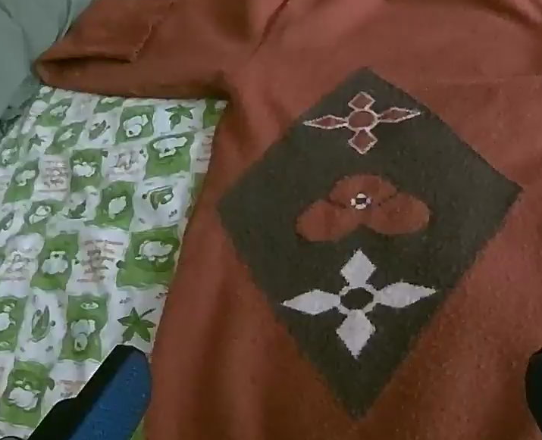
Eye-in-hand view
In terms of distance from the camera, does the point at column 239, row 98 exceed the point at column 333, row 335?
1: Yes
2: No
1
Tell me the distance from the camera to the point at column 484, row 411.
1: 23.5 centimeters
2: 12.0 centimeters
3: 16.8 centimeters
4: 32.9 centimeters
3
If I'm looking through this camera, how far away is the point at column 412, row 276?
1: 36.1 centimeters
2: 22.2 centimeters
2
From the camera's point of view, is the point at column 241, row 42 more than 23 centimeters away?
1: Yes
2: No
1
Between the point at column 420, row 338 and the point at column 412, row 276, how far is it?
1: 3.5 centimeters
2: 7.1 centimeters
1
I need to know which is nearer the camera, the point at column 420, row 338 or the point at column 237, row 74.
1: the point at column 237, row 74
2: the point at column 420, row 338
2
